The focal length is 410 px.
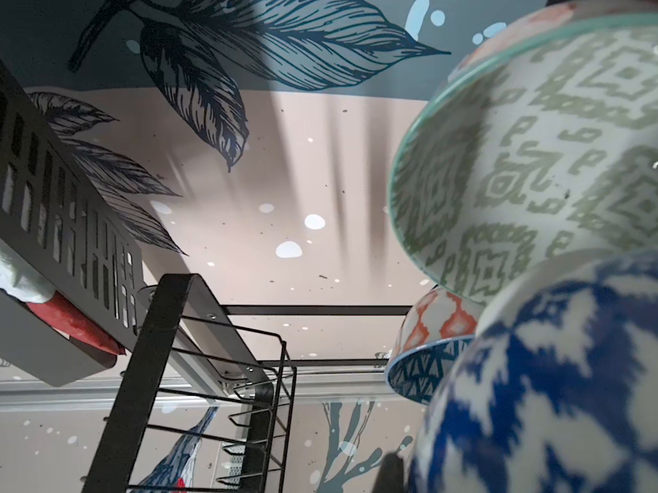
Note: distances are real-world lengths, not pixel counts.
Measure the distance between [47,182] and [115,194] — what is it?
0.16m

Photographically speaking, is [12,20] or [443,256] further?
[12,20]

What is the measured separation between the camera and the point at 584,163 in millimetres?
145

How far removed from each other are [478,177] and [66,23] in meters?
0.32

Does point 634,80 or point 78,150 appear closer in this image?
point 634,80

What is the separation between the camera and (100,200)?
0.39 m

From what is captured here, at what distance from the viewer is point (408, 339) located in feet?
0.66

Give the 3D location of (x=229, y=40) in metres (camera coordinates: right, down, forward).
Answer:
(-0.067, -0.140, 0.316)

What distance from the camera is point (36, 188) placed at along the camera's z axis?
294 mm

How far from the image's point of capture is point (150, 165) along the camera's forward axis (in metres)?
0.43

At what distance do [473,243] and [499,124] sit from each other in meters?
0.05

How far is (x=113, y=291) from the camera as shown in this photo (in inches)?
13.93

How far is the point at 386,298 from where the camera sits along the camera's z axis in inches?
22.20

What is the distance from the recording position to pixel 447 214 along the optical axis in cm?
15.5

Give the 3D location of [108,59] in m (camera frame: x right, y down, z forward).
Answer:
(-0.157, -0.131, 0.346)

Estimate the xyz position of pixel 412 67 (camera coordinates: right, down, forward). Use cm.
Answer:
(6.5, -12.8, 30.3)

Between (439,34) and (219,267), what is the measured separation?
0.38 meters

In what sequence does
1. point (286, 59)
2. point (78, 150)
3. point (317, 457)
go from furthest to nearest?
1. point (317, 457)
2. point (78, 150)
3. point (286, 59)

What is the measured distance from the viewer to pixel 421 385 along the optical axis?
23.0 centimetres

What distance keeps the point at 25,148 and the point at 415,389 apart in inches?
10.76

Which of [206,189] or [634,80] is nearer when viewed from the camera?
[634,80]

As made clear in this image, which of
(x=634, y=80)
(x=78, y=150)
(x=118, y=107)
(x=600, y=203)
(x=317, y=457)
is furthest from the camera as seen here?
(x=317, y=457)

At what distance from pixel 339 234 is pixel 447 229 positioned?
12.47 inches
